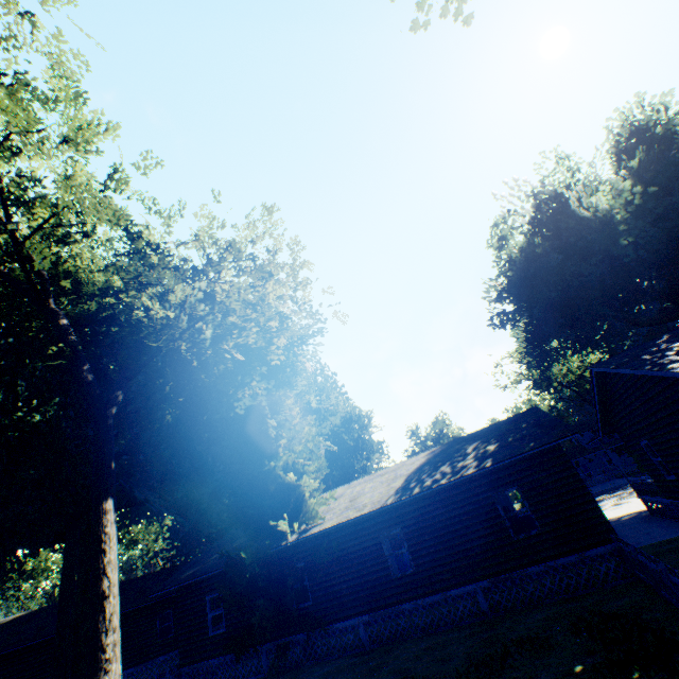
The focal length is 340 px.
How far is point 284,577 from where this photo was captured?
15.5 meters

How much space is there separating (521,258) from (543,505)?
22.4m

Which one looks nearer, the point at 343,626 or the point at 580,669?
the point at 580,669

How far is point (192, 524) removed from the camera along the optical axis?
53.1ft

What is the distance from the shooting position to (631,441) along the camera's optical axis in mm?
15836

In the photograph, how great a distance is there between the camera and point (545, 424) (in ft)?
46.1

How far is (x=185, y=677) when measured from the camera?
16.3 metres

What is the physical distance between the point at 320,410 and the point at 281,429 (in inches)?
515

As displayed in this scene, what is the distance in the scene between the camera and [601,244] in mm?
20391

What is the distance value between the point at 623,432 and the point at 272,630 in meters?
18.2

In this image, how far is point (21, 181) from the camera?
10961 millimetres

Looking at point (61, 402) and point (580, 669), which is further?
point (61, 402)

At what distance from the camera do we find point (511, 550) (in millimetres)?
12398

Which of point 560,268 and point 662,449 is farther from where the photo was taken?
point 560,268

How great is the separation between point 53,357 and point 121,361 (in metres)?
8.38

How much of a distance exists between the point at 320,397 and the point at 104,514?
20012mm

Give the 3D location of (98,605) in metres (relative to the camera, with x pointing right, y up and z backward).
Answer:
(-5.65, -6.23, -7.95)

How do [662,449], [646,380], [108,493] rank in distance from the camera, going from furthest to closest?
[662,449] → [646,380] → [108,493]

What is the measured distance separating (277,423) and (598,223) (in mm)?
20924

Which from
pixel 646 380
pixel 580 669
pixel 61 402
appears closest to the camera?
pixel 580 669

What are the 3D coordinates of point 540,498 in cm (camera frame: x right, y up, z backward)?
(743, -587, -1255)

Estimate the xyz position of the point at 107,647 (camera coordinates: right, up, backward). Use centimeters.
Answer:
(-518, -689, -759)

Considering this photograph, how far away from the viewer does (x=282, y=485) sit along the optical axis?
17.3m
